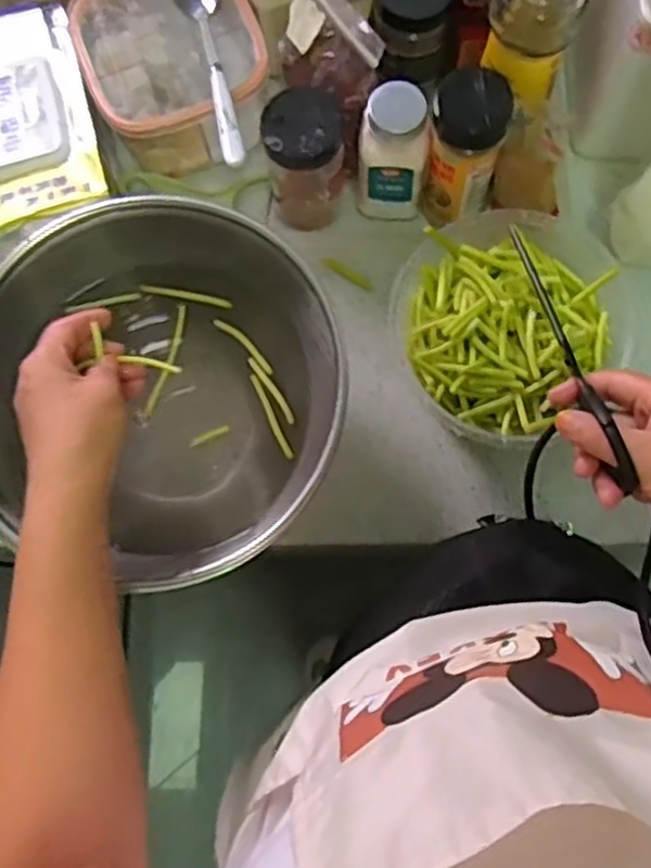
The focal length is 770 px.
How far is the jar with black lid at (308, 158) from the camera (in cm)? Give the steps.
Edge pixels: (300, 86), (306, 231)
Real size ≈ 11.4 cm
Size in the image = √((306 - 300)² + (231 - 86)²) = 145 px
Depth = focal length × real size / size in the image = 770 × 11.4 / 145 = 60.5 cm
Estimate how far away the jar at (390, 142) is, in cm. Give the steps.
Edge pixels: (397, 81), (390, 220)
Real size ≈ 10.8 cm
Size in the image = √((397 - 390)² + (220 - 81)²) = 139 px
Depth = focal length × real size / size in the image = 770 × 10.8 / 139 = 59.8 cm
